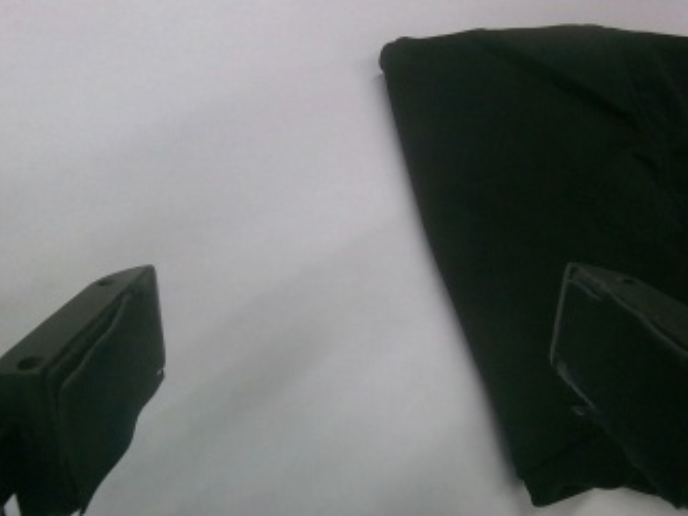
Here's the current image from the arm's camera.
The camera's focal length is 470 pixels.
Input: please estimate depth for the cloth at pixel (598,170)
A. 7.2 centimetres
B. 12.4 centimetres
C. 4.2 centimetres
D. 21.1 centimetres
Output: D
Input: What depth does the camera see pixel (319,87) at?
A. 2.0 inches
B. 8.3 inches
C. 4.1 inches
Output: B
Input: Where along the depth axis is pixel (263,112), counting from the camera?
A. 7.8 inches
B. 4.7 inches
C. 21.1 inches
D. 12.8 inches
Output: A
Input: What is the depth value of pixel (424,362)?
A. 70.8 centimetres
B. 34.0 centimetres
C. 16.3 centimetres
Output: C
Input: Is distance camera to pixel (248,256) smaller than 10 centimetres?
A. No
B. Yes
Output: A
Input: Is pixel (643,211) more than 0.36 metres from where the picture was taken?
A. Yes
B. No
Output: B
